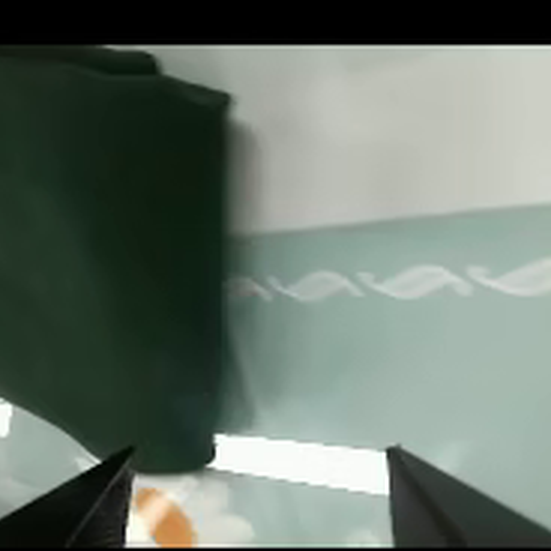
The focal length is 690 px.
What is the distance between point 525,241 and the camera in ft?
0.598

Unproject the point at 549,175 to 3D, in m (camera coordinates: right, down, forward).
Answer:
(0.067, -0.024, 0.174)

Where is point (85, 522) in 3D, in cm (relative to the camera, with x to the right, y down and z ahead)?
(-4.1, 5.4, 14.5)

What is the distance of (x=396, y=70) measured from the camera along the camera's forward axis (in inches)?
7.28

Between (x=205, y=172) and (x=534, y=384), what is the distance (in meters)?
0.119

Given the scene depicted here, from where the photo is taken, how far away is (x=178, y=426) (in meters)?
0.268

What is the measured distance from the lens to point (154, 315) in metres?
0.242

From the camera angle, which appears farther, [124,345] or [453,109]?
[124,345]

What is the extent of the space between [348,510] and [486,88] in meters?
0.160

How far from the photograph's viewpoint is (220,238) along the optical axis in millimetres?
236

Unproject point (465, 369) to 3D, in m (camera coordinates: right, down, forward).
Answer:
(0.057, 0.028, 0.205)

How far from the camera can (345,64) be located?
0.630ft

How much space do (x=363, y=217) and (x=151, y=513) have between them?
0.697 ft

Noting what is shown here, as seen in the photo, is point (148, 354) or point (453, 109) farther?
point (148, 354)

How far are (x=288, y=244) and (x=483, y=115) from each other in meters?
0.074

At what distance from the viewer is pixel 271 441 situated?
267mm

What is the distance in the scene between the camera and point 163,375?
0.834ft

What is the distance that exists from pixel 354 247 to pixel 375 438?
0.070 m

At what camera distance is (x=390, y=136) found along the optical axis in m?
0.193
